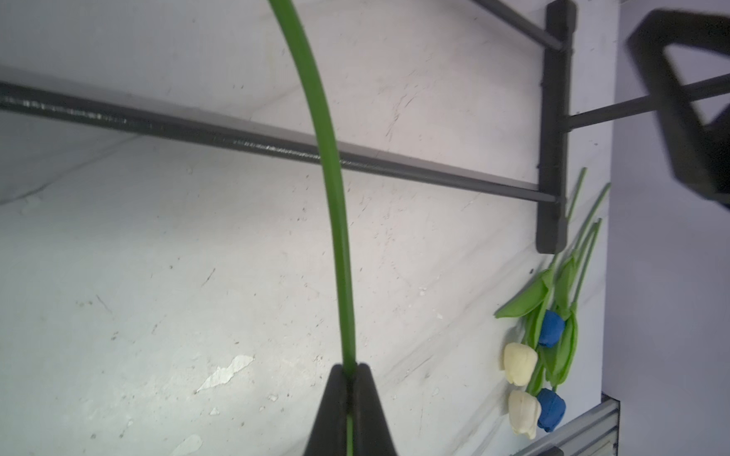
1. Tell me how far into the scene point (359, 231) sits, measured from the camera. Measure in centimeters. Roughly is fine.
24
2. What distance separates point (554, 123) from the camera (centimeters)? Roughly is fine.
38
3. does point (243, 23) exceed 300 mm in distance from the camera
No
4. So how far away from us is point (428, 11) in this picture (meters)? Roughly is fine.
0.27
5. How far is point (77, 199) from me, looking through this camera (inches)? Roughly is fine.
6
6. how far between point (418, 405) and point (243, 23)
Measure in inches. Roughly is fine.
14
